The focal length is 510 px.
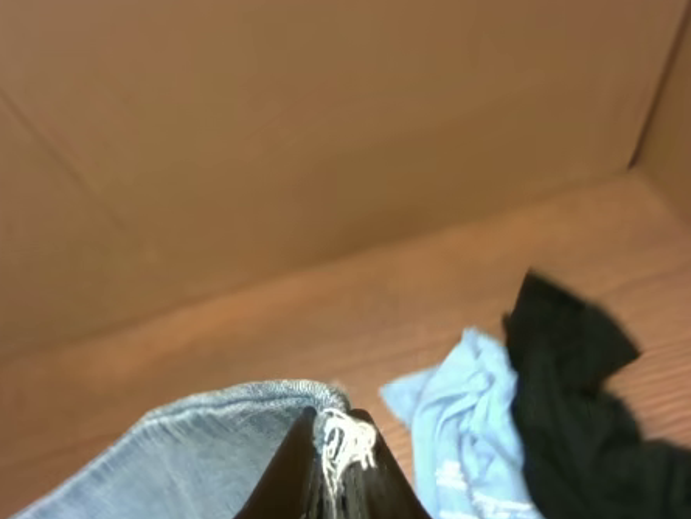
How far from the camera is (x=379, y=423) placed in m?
0.593

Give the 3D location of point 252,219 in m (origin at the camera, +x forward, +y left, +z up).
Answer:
(0.627, 0.117, 0.050)

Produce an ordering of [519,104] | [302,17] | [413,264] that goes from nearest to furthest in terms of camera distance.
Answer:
[302,17] → [519,104] → [413,264]

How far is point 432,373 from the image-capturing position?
1.991ft

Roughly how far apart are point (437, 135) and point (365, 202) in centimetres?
12.5

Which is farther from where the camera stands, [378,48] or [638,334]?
[638,334]

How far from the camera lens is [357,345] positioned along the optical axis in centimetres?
65.4

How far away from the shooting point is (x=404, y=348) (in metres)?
0.639

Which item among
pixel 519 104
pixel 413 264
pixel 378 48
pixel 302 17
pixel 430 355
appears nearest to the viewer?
pixel 302 17

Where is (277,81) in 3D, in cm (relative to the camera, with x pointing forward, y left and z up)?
(47.7, 6.6, 17.0)

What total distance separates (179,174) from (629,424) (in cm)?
53.3

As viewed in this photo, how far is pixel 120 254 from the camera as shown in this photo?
0.619 metres

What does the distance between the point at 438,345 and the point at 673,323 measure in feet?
0.886

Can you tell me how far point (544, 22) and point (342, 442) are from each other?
53.1 centimetres

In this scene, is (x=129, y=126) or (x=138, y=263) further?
(x=138, y=263)

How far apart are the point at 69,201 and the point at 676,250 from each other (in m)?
0.728

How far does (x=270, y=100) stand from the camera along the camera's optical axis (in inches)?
19.43

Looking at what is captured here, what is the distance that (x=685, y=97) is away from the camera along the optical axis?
23.12 inches

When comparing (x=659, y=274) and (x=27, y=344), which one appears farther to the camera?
(x=27, y=344)

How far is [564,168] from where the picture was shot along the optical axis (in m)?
0.693

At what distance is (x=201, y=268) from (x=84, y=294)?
0.159 m

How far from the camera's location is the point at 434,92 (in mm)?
533

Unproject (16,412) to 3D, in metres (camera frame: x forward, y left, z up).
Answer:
(0.693, 0.462, -0.215)
